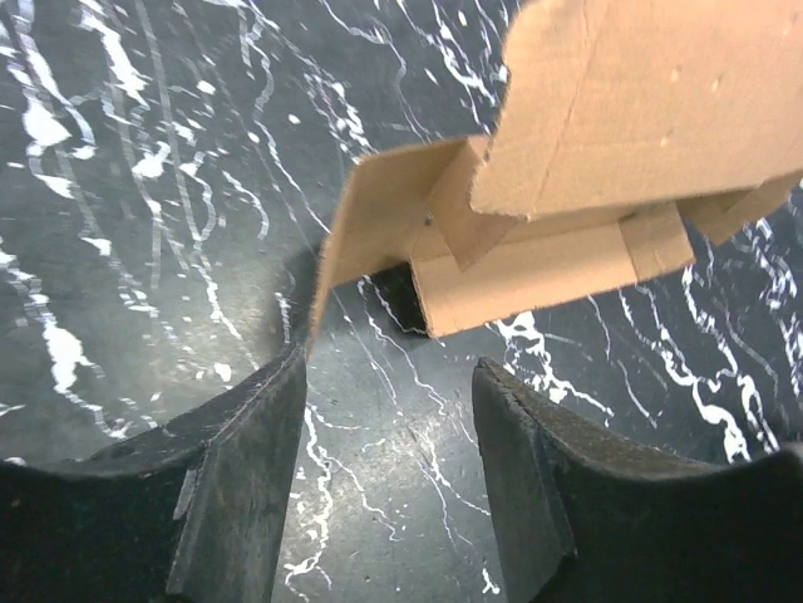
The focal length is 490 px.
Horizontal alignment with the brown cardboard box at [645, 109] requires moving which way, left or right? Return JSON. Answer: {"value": "right"}
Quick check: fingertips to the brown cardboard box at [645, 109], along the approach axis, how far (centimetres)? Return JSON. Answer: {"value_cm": 9.1}
